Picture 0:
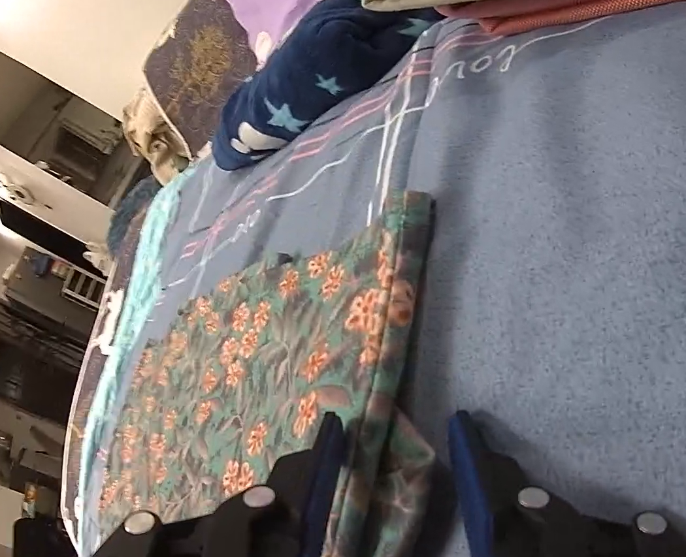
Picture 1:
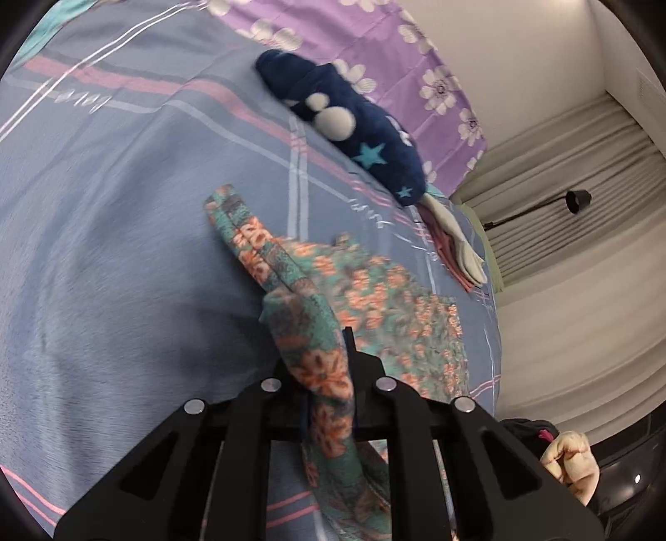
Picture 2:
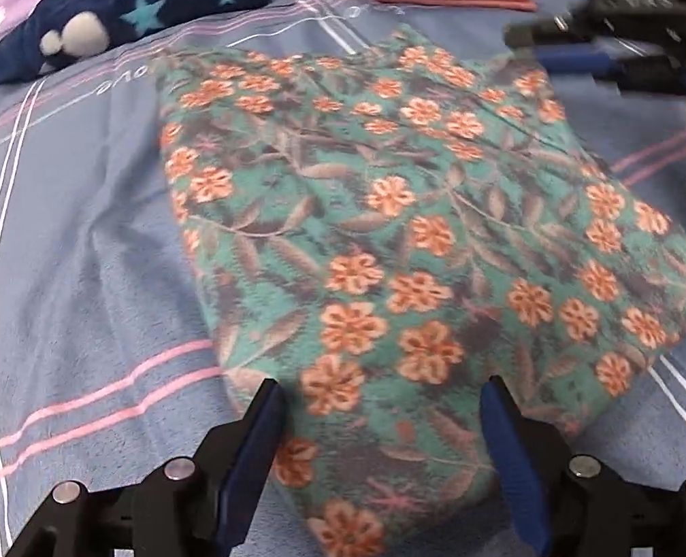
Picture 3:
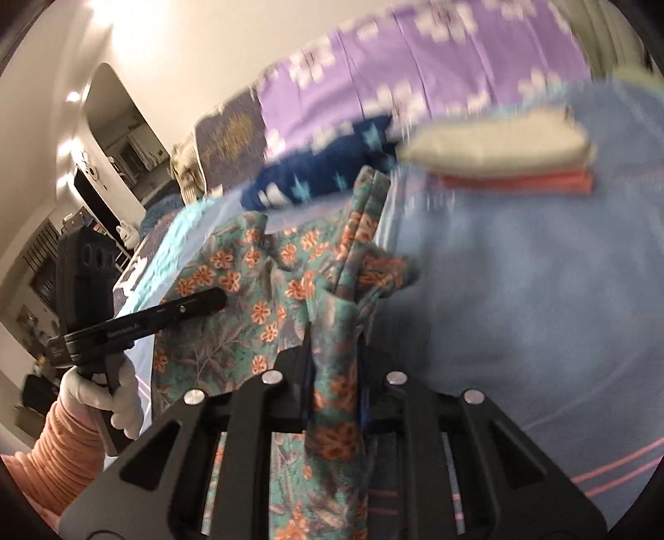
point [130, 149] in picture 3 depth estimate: 2765 mm
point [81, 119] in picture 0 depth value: 3225 mm
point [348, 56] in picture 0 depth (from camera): 291 mm
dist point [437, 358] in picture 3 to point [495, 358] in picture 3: 41 mm
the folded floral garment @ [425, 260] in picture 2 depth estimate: 155 mm
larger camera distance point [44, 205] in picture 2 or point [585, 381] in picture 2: point [44, 205] in picture 2
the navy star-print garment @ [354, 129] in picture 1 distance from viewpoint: 340 mm
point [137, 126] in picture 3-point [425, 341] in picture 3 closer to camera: point [425, 341] in picture 3
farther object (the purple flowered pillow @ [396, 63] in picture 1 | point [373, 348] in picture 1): the purple flowered pillow @ [396, 63] in picture 1
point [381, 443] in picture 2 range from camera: 117 mm
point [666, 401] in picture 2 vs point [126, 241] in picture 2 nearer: point [666, 401] in picture 2
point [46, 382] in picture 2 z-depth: 143 mm
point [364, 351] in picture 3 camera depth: 100 mm
